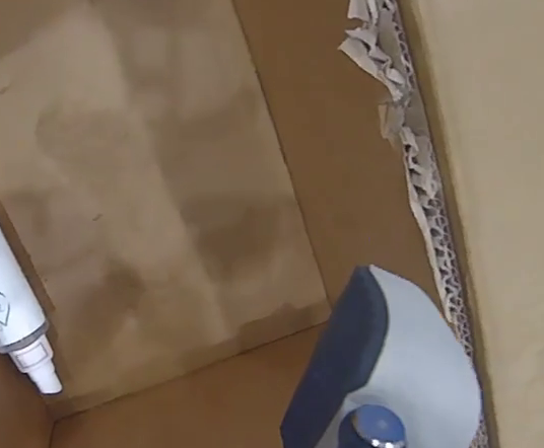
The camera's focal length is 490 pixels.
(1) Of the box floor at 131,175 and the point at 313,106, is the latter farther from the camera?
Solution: nope
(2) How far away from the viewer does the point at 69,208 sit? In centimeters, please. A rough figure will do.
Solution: 30 centimeters
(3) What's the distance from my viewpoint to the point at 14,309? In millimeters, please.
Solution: 272 millimeters
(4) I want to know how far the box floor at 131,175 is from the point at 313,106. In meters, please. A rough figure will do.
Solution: 0.13 meters
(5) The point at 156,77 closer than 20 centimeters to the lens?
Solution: nope
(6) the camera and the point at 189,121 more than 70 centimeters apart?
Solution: nope
